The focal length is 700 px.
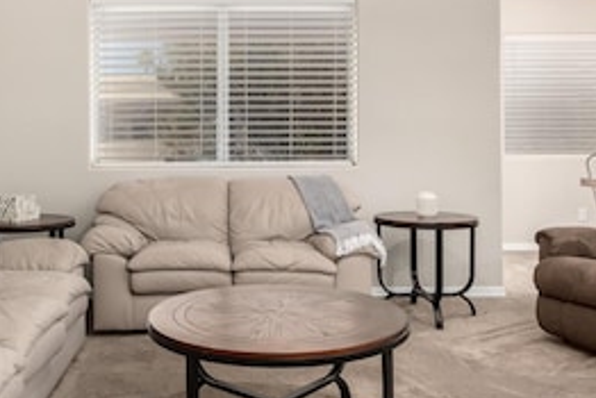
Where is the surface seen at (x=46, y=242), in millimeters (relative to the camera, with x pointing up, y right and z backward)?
(-217, -1290, -3517)

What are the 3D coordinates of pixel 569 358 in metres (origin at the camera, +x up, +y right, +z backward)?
(-0.77, 1.32, -3.82)

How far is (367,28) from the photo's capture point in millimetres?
4877

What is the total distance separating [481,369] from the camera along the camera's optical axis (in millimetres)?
3607

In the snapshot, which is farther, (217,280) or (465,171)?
(465,171)

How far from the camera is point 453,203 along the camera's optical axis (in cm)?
509

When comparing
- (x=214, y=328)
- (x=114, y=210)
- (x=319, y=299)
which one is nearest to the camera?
(x=214, y=328)

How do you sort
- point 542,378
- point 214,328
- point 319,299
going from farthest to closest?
point 542,378
point 319,299
point 214,328

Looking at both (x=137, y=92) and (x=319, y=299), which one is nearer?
(x=319, y=299)

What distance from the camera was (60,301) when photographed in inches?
113

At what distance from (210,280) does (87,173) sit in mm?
1413

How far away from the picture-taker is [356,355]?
2.33 meters

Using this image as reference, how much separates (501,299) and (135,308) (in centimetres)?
253

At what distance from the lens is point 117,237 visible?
4011 millimetres

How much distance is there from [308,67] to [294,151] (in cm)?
61

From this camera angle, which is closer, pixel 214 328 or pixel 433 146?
pixel 214 328

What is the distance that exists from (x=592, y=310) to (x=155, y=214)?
244 cm

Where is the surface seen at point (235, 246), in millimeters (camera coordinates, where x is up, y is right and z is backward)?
(-278, -397, -4333)

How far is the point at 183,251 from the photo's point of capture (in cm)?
400

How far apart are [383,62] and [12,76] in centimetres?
258

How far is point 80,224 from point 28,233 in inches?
26.4

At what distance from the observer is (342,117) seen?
16.6ft

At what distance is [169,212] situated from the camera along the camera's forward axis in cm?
438
